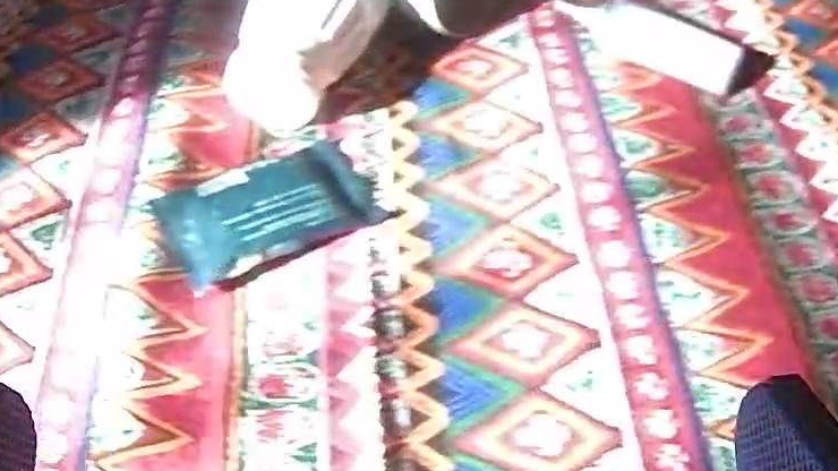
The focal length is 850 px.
End to end, the teal packet at column 266, row 221 spans about 9 cm.
The distance between the lens and the teal packet at column 266, row 221 is 34 cm.
